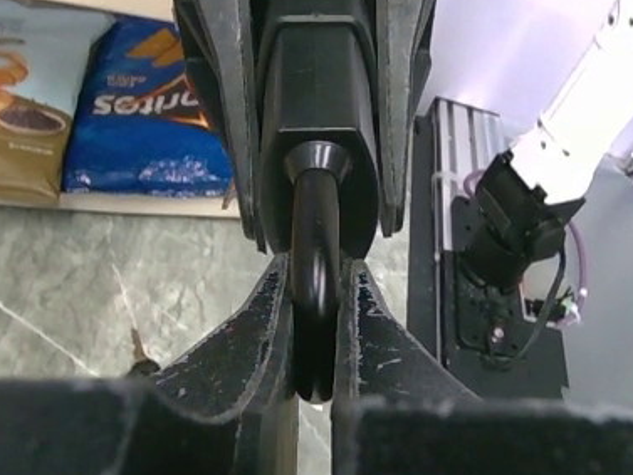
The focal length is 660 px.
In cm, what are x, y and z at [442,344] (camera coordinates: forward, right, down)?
(60.7, 11.6, 9.8)

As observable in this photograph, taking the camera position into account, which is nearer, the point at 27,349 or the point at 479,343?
the point at 27,349

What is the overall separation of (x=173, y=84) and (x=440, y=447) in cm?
63.2

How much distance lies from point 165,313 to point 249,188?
1.352ft

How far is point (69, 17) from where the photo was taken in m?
0.670

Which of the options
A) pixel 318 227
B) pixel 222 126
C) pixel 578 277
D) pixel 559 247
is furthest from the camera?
pixel 578 277

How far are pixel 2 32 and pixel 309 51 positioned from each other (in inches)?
22.98

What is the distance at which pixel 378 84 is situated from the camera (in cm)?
15.7

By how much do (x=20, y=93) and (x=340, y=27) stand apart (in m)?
0.502

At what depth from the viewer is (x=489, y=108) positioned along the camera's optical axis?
874mm

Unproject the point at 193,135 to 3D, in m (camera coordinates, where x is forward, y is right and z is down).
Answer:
(0.575, -0.106, -0.090)

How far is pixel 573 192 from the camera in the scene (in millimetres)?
547

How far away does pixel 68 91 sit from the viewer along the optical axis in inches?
23.20

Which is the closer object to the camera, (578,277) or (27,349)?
(27,349)

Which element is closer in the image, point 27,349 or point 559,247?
point 27,349

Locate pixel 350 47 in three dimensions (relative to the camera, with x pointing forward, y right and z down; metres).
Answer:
(0.142, 0.007, -0.042)

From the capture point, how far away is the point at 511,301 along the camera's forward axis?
0.646m

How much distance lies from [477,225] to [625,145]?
317mm

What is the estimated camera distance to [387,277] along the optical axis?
2.108ft

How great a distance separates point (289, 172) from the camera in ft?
0.440

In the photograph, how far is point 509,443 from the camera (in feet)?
0.107

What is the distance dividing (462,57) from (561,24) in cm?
12.6

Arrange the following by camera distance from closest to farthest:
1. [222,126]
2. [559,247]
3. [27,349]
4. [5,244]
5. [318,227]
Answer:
[318,227] → [222,126] → [27,349] → [5,244] → [559,247]
